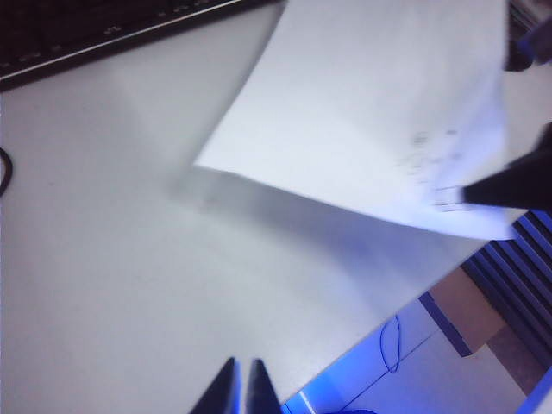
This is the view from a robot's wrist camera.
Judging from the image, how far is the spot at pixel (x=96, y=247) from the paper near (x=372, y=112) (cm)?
29.1 cm
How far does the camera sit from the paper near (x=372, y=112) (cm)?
41.0 cm
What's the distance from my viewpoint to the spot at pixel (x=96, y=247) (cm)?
27.0 cm
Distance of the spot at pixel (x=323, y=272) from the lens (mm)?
304 mm
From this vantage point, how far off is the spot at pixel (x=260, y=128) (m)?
0.360 m
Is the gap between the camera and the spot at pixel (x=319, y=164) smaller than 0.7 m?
yes
